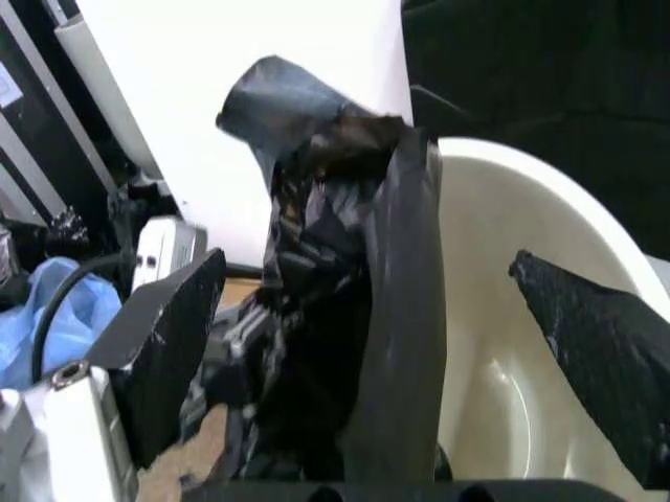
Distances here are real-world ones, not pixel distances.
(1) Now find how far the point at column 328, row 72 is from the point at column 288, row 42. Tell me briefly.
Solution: Just about 7.1 cm.
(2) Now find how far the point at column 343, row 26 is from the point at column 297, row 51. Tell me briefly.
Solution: Just about 8.3 cm.
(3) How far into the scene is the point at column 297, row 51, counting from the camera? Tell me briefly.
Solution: Approximately 52.9 cm.
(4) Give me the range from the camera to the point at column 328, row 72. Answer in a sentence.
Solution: The depth is 52.9 cm.
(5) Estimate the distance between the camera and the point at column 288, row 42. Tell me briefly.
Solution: Roughly 52.4 cm from the viewpoint.
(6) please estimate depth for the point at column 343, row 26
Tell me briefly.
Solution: Somewhere near 48.5 cm.
